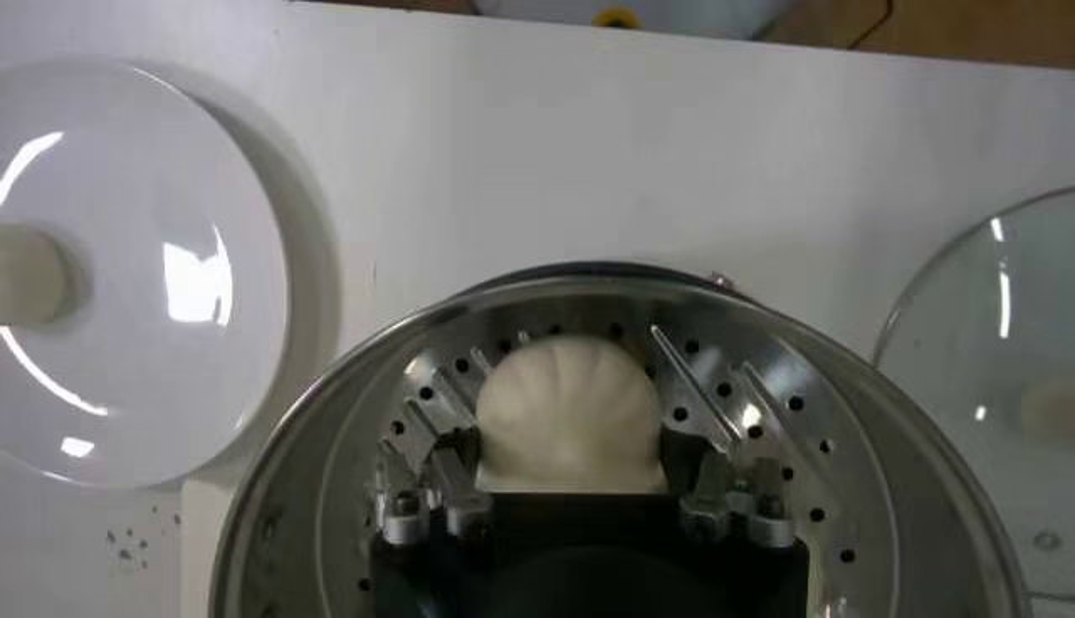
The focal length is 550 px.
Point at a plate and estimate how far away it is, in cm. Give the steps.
Position in the image: (152, 370)
Edge pixels: (146, 73), (146, 486)
Size in the image = 486 − 73 = 413 px
Real size ≈ 31.3 cm
Depth = focal length × real size / size in the image = 550 × 31.3 / 413 = 41.7 cm
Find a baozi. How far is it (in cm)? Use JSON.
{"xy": [568, 412], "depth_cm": 22.6}
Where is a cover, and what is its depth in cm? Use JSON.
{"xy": [993, 403], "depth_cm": 38.8}
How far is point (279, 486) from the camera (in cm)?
21.8
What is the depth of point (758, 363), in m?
0.250
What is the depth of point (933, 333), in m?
0.385
